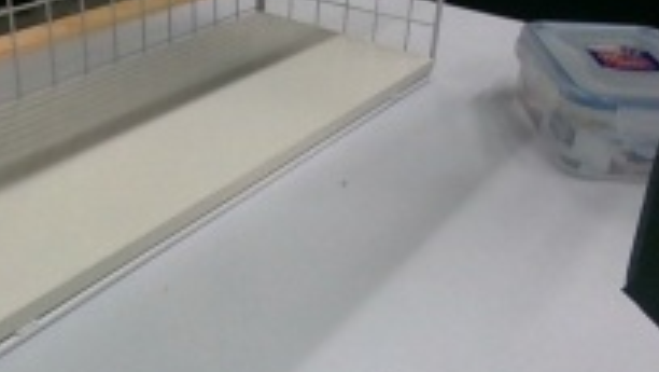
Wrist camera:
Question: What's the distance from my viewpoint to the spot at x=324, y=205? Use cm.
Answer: Its depth is about 35.4 cm.

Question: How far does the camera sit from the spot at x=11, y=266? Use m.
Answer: The depth is 0.267 m.

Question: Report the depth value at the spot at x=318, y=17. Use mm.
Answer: Looks like 580 mm.

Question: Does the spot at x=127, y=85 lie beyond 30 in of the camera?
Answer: No.

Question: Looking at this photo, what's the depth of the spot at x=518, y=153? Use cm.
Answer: 42.1 cm from the camera.

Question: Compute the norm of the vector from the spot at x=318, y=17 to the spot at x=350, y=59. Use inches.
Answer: Around 4.2 in, point to point.

